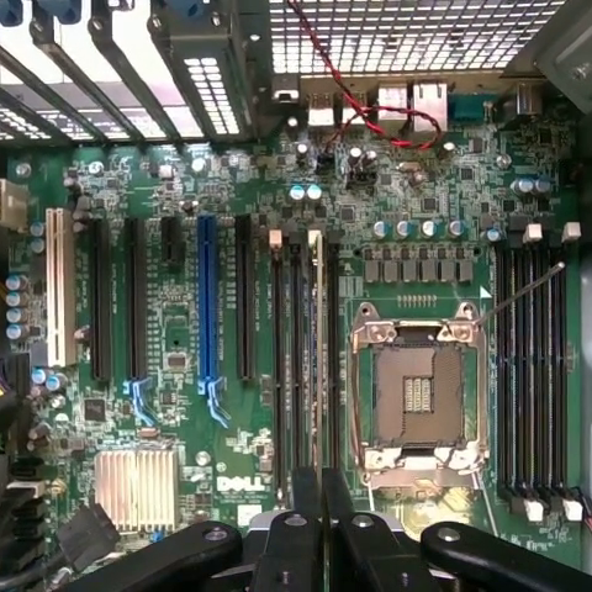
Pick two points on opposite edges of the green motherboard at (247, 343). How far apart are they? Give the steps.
True span ≈ 31.9 cm
Opposite edges: (14, 348), (579, 337)
Apparent span = √((579 − 14)² + (348 − 337)²) = 565 px
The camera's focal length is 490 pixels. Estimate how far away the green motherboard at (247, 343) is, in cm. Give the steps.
Distance = focal length × true span / apparent span = 490 × 31.9 / 565 = 27.7 cm
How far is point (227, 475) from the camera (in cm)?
27.5
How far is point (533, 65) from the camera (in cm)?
22.7
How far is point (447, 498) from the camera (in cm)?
27.1
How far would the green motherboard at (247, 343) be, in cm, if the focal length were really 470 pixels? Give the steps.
Distance = focal length × true span / apparent span = 470 × 31.9 / 565 = 26.5 cm
